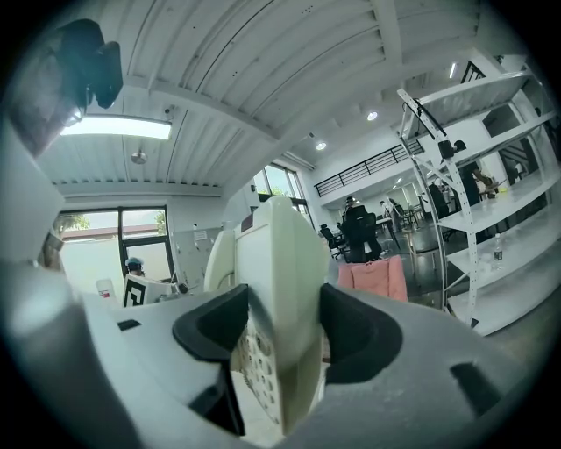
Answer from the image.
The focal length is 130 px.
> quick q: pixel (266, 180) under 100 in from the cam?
no
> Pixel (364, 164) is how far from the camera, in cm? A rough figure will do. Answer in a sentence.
The camera sees pixel (364, 164) at a depth of 561 cm.
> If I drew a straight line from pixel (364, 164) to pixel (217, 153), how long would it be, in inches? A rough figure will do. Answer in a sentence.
In the real scene, pixel (364, 164) and pixel (217, 153) are separated by 256 in, point to point.
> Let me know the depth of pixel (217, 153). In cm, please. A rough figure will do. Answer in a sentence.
Relative to the camera, pixel (217, 153) sits at a depth of 187 cm.
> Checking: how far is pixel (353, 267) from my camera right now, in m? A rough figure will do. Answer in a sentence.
Pixel (353, 267) has a depth from the camera of 1.23 m.
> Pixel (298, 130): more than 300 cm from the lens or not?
no
